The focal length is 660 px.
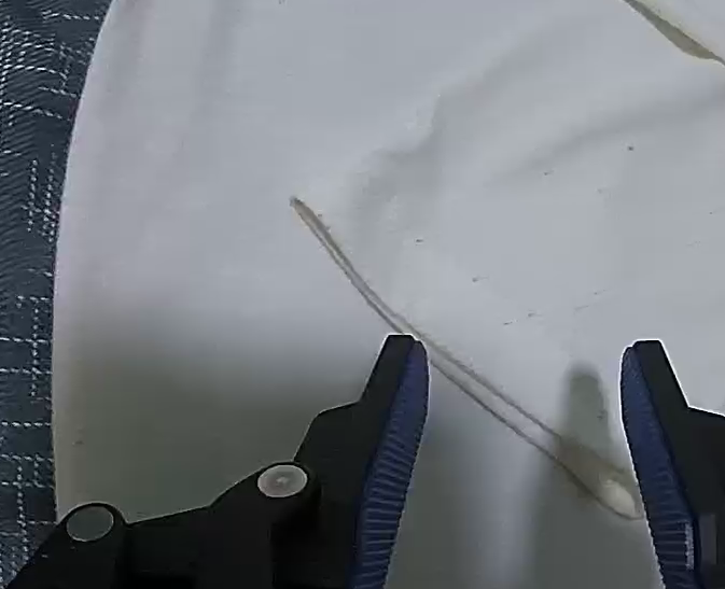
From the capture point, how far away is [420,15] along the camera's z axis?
0.502 ft

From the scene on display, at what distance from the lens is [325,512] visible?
0.267 ft

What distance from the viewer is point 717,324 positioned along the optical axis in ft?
0.518

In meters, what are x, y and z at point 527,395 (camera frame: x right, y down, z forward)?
(0.035, 0.022, 0.139)

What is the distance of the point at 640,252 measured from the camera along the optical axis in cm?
15.6

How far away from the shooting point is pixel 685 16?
0.179m

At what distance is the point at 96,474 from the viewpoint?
0.112 metres

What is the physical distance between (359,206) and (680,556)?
0.093 meters

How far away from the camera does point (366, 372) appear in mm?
132

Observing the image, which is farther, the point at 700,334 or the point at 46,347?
the point at 700,334

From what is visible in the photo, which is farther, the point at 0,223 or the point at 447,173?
the point at 447,173

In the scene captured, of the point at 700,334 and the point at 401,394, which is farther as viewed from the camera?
the point at 700,334

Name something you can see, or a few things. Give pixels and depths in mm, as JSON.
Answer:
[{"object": "white long-sleeved shirt", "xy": [520, 92], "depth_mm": 156}]

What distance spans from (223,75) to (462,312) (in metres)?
0.071

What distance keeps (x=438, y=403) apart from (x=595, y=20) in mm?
117

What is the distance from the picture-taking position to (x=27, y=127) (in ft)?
0.396

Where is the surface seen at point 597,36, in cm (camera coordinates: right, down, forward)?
(6.5, -7.2, 16.8)

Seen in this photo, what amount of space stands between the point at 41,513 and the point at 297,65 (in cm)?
10.7
